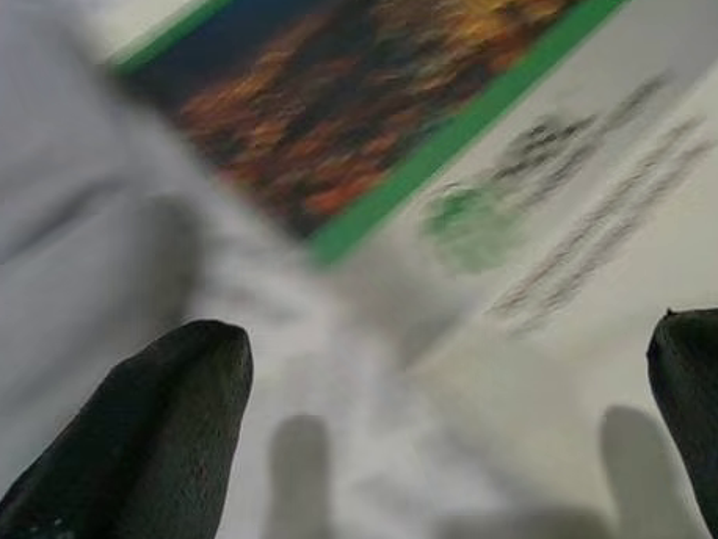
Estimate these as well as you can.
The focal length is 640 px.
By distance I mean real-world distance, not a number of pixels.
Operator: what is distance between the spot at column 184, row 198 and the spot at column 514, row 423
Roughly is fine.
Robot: Roughly 10 cm.
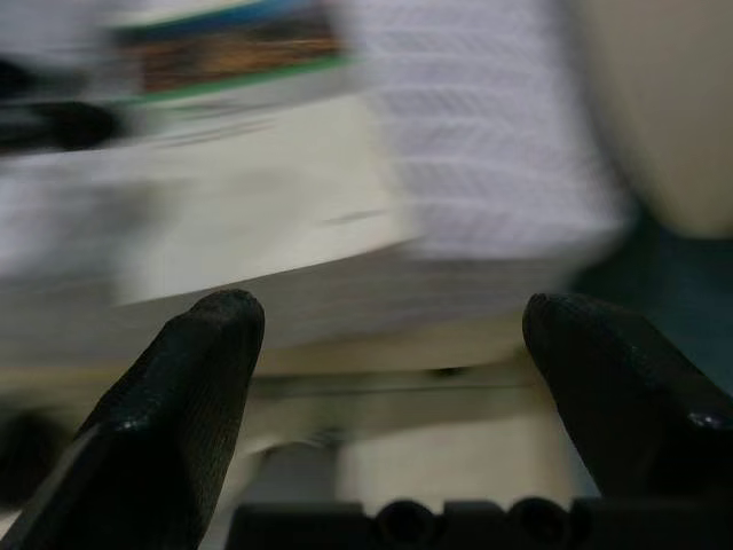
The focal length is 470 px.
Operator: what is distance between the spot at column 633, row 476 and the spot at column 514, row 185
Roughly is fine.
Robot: Roughly 30 cm.
